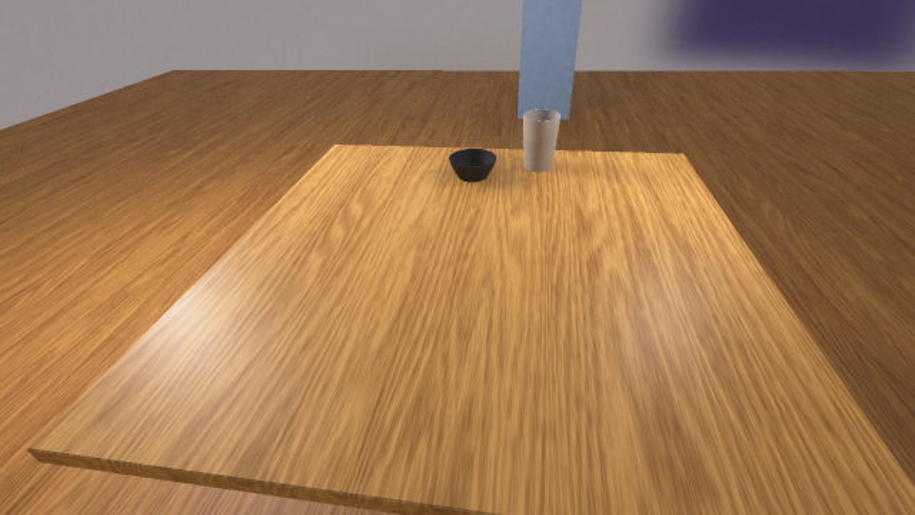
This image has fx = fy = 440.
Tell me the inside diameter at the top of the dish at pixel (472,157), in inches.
4
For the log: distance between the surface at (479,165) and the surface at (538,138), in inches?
6
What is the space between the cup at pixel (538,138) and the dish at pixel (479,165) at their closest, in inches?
3
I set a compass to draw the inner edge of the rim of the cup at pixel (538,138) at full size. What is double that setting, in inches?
3
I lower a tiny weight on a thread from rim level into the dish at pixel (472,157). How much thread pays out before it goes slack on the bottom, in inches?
2
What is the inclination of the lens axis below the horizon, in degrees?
35
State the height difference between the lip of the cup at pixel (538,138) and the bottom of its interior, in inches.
5
